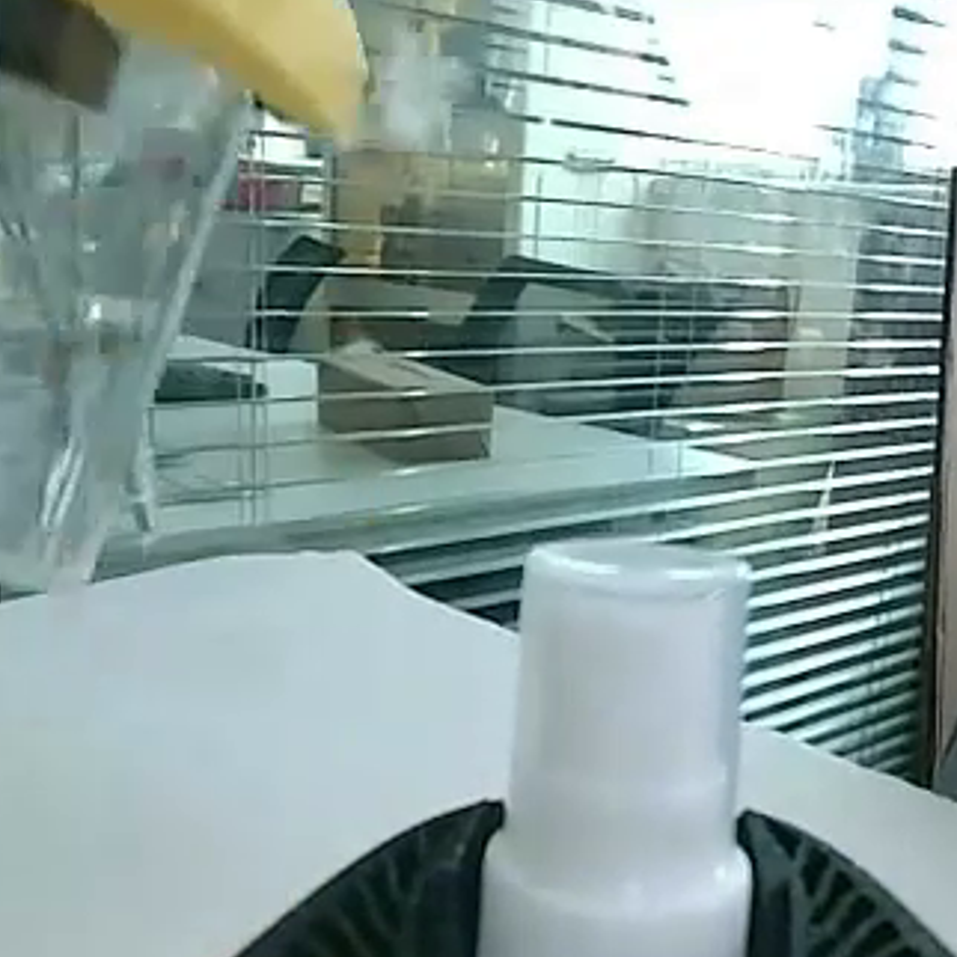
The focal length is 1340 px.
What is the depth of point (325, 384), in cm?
76.4
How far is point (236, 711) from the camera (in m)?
0.511
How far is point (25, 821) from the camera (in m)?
0.414
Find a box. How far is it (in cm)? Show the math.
Position in the image: (411, 411)
Opposite edges: (386, 456), (419, 364)
Size in pixels = sqrt((419 - 386)**2 + (456 - 364)**2) = 98 px
Physical size ~ 5.9 cm
Distance from the camera = focal length * physical size / size in pixels = 1340 * 5.9 / 98 = 80.7 cm
